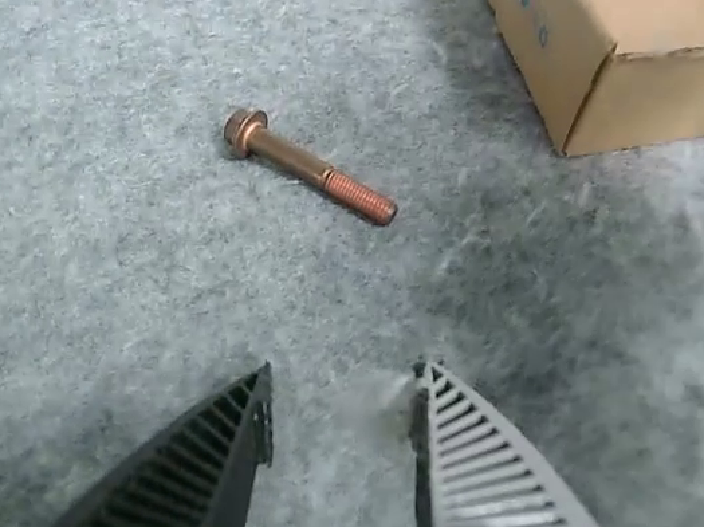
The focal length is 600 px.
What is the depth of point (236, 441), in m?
0.103
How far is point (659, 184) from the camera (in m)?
0.226
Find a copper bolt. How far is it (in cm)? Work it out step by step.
Pixel: (248, 136)
Endpoints: (230, 119), (382, 224)
Apparent size = √((382 − 230)² + (224 − 119)²) = 185 px
Real size ≈ 7.4 cm
Distance from the camera = focal length × real size / apparent size = 600 × 7.4 / 185 = 24.0 cm
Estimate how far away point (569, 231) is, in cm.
21.9
